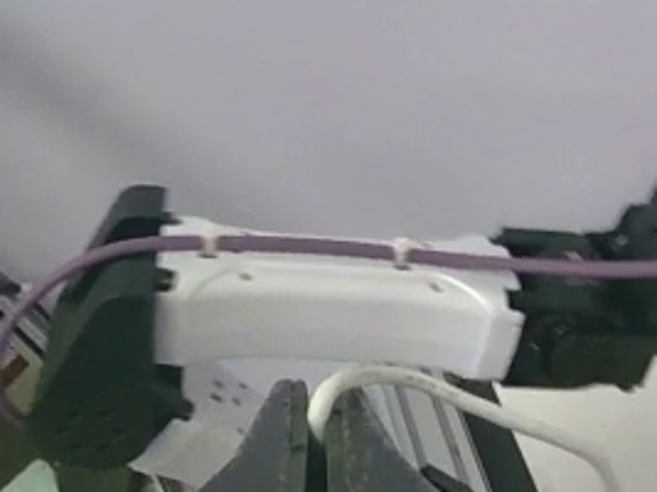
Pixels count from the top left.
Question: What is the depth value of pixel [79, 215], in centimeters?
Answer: I'd estimate 81.2 cm.

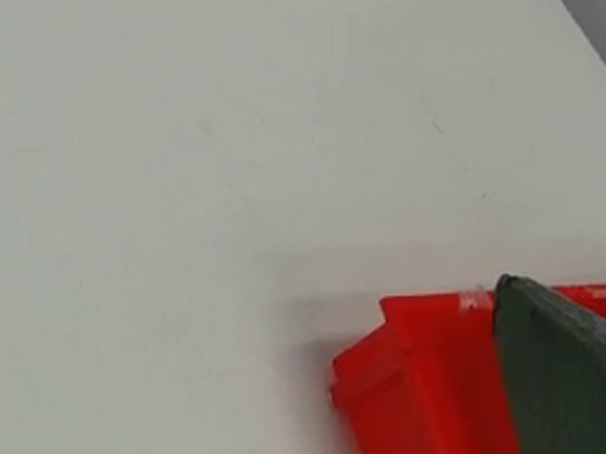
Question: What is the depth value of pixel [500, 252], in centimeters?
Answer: I'd estimate 69.2 cm.

